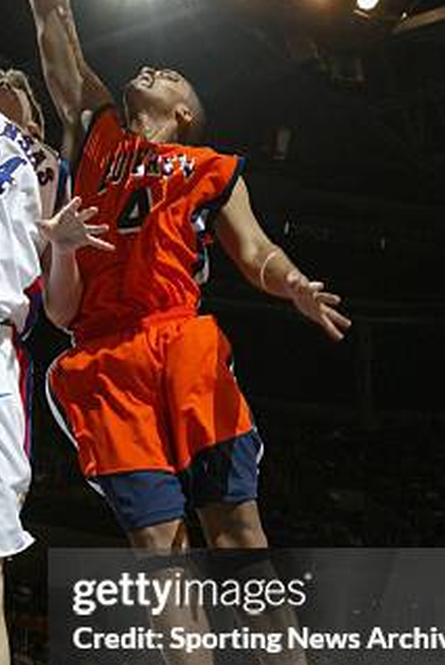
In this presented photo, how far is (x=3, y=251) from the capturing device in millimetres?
4479

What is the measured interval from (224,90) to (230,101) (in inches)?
27.6

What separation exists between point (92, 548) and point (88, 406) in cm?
2342

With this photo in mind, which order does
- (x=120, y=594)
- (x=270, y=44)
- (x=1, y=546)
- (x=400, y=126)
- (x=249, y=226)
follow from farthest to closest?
(x=120, y=594)
(x=400, y=126)
(x=270, y=44)
(x=249, y=226)
(x=1, y=546)

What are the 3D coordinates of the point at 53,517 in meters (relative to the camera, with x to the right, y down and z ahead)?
(-3.00, 3.28, 26.31)

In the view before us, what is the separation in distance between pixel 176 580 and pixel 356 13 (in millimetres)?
12444

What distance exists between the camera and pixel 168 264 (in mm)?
4761

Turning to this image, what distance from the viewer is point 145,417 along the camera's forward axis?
178 inches

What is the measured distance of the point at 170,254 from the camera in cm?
479

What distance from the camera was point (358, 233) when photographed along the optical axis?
2721 cm

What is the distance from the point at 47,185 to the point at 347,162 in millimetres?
21955

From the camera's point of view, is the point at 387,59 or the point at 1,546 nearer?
the point at 1,546

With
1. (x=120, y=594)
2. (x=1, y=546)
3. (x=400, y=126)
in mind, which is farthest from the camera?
(x=120, y=594)

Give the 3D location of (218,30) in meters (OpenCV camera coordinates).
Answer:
(-0.06, -4.08, 20.44)

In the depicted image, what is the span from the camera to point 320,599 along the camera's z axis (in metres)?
27.3

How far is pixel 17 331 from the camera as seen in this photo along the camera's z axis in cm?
451

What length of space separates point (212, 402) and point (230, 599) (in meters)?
0.60

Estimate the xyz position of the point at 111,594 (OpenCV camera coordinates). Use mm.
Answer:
(-1987, 4714, 26660)

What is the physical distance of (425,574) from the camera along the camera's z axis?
27.8 m

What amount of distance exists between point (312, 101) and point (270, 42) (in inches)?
218

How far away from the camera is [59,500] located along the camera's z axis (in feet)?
86.2

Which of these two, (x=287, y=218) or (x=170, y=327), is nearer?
(x=170, y=327)

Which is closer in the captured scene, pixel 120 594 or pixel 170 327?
pixel 170 327
